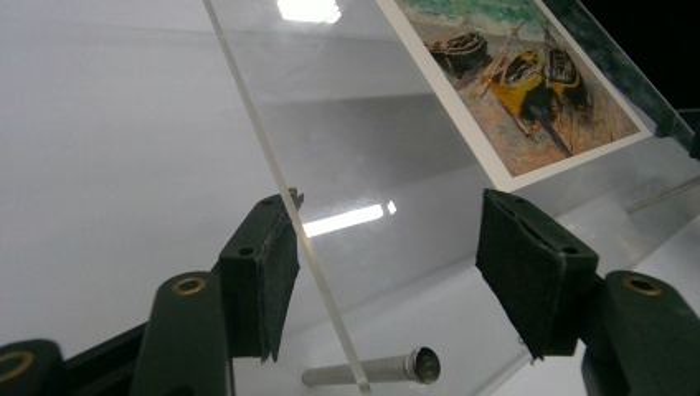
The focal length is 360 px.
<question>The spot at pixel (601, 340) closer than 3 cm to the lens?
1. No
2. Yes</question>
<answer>1</answer>
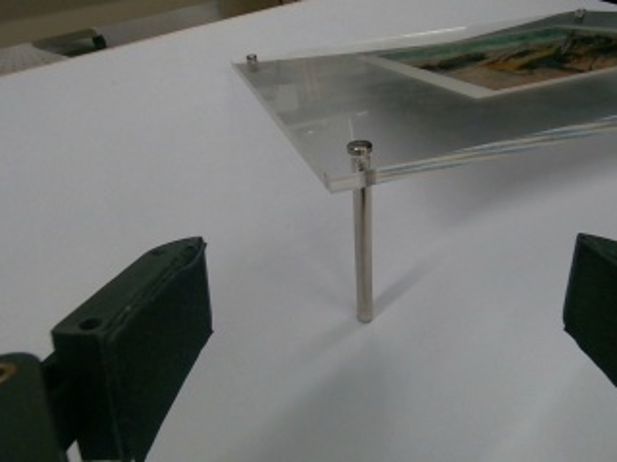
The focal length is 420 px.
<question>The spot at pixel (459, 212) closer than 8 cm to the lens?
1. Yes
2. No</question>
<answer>2</answer>
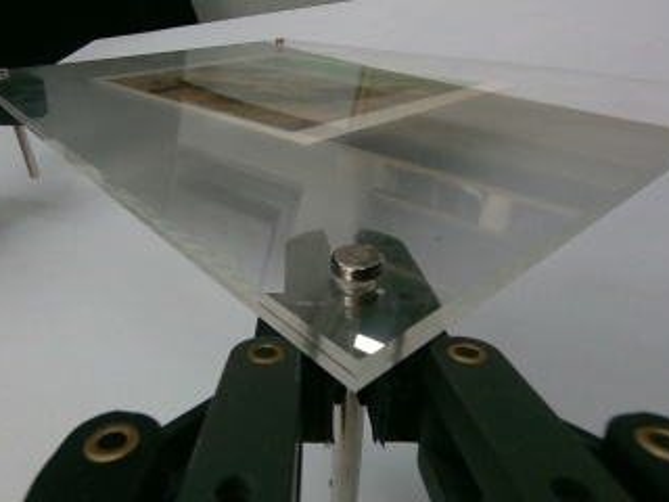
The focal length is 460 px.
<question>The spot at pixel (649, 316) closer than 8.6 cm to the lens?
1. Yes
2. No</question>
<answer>2</answer>
